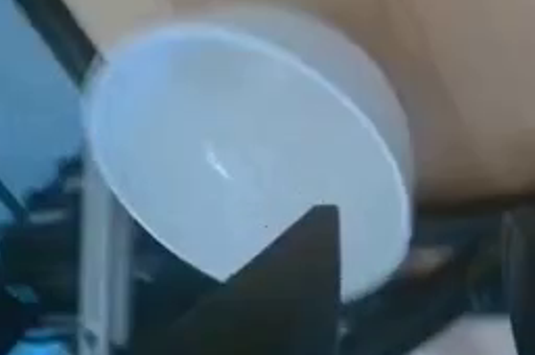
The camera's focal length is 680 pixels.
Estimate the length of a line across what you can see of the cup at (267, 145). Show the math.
Physical size ≈ 14.7 cm
Edge pixels: (83, 114), (413, 170)
Size in pixels = √((413 − 83)² + (170 − 114)²) = 335 px
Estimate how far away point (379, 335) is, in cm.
29.3
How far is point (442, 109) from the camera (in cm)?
32.3
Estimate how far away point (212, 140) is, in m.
0.336
